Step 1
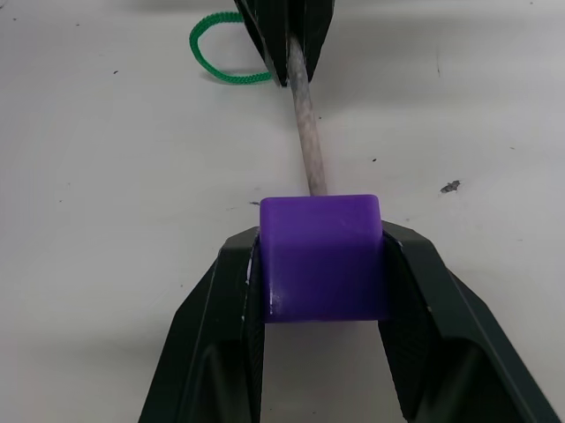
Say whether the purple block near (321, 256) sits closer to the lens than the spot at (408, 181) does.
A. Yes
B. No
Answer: A
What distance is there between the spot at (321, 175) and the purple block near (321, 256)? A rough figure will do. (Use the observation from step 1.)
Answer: 0.03 m.
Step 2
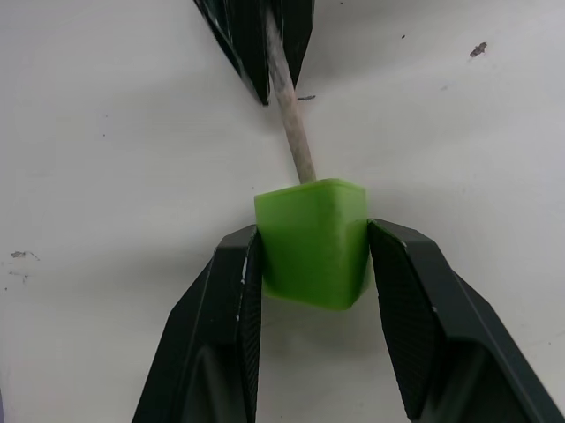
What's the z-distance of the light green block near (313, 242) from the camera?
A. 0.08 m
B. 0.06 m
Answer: A
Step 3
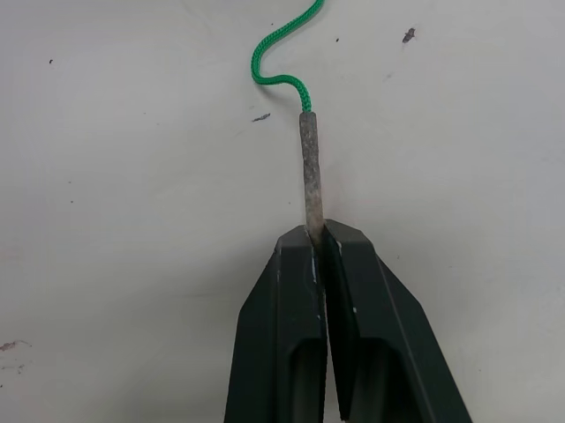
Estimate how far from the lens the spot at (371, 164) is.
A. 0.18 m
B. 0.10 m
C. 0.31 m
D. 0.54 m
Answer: B
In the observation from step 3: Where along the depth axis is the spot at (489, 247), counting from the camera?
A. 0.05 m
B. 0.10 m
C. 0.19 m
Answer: B
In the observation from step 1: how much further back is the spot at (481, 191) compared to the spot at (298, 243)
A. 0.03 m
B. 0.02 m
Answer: A
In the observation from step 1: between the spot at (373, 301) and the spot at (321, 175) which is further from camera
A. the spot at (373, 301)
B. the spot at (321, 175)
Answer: B
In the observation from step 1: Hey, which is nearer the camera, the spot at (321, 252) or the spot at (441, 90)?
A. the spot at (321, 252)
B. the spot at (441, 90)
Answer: A
